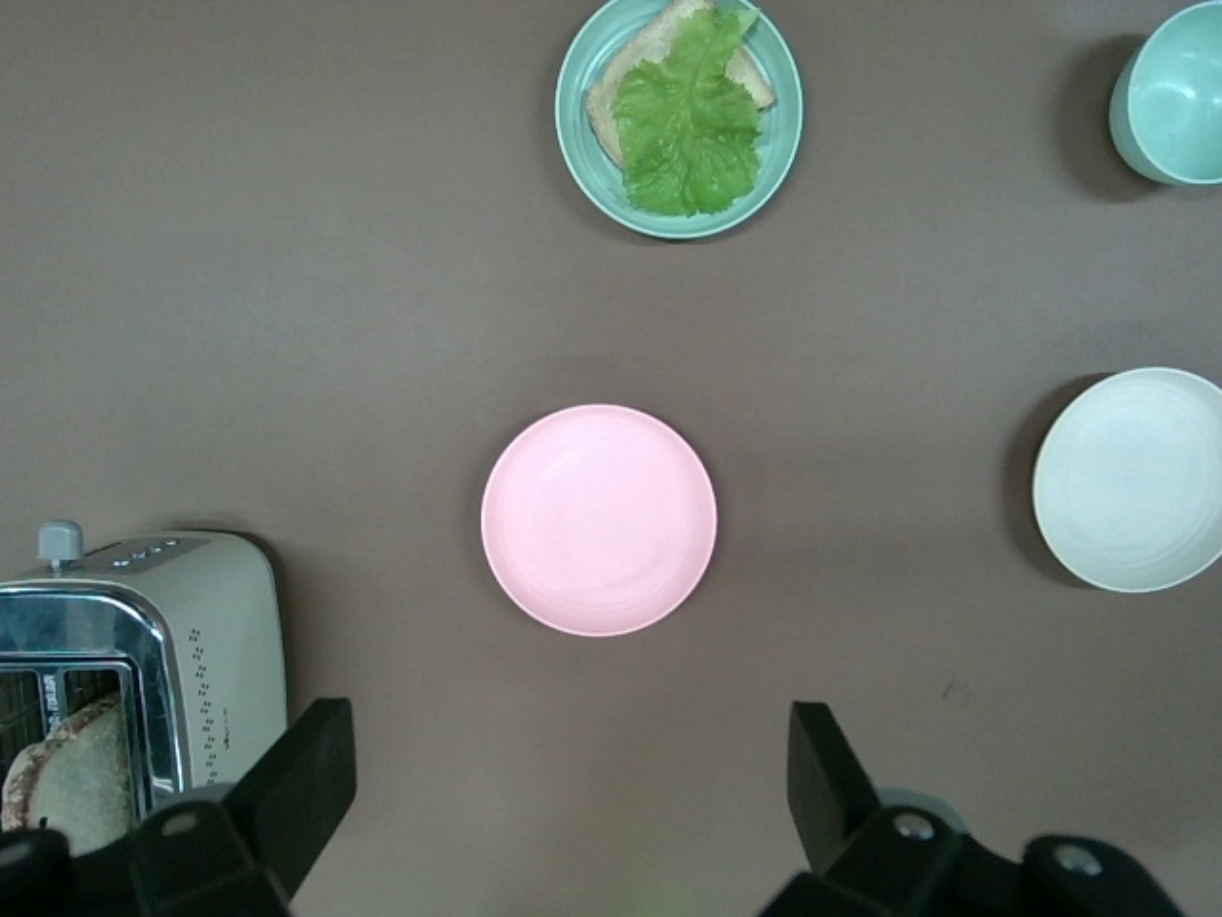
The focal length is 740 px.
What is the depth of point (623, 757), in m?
0.679
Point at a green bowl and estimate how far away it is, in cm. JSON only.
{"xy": [1165, 119], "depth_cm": 60.9}
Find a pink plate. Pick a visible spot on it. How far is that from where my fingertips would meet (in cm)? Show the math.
Where the fingertips would meet: pixel (570, 746), depth: about 16.4 cm
Pink plate: pixel (600, 507), depth: about 64.6 cm
Ahead = object depth - fingertip depth = 64.6 - 16.4 = 48.2 cm
Right of the fingertips: about -0.4 cm
Down from the fingertips: about -2.7 cm
Straight-line distance = sqrt(ahead^2 + right^2 + down^2) = sqrt(48.2^2 + (-0.4)^2 + (-2.7)^2) = 48.3 cm
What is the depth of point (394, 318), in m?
0.624
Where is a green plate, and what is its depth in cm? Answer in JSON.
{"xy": [608, 29], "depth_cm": 58.5}
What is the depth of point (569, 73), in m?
0.588
